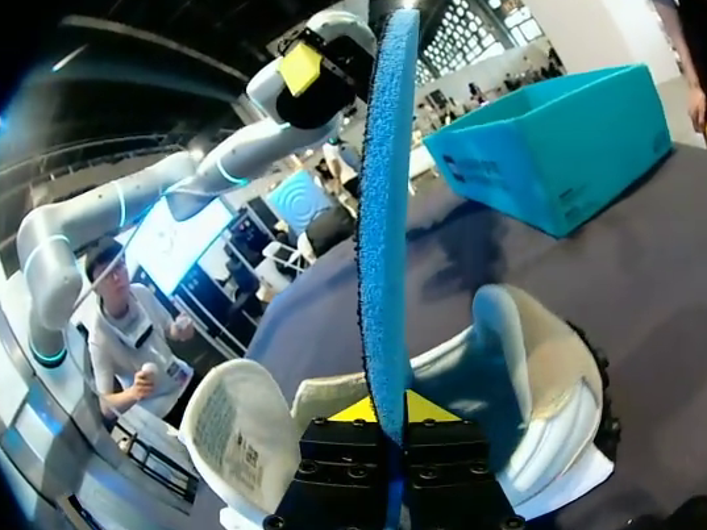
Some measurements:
The direct distance between point (624, 233) and the insole at (386, 204) works out to 27.3cm.
The direct distance between point (227, 268) and point (469, 137) works out to 360.1cm.
The direct distance between point (291, 287) and point (520, 200) works out to 74.0cm.
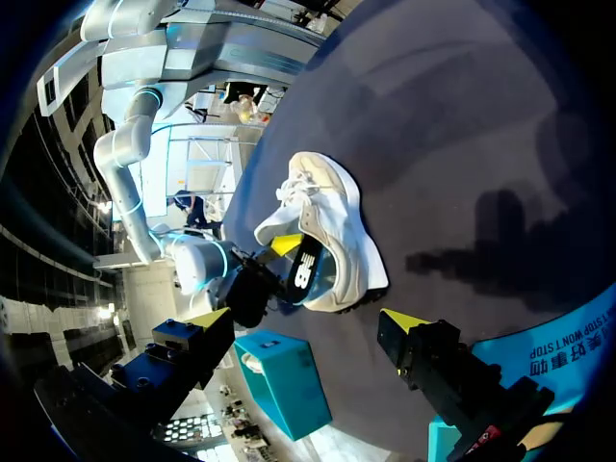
The direct distance between point (303, 93) and the shoe at (332, 225) works out to 36.0cm.
The direct distance between point (212, 288) and point (418, 168) works out to 38.7cm.
The direct distance between point (295, 285) and point (199, 287) works out to 20.4cm.
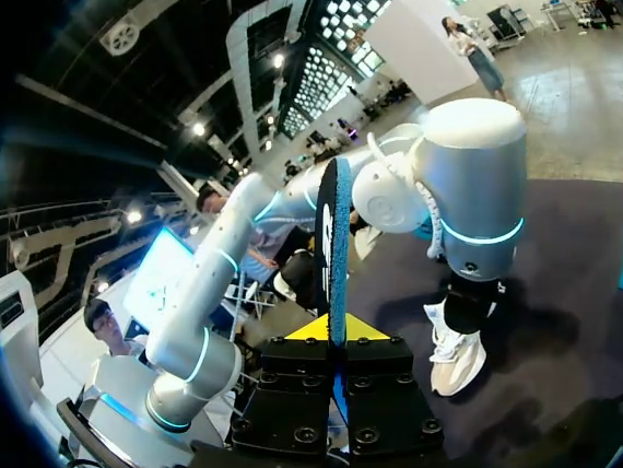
The direct distance between point (352, 39) and the shoe at (455, 353) works out to 752.5cm.
The direct distance between point (506, 279) and point (463, 176) works out to 48.8cm.
The direct distance between point (343, 96) and point (175, 262) works out to 716.4cm.
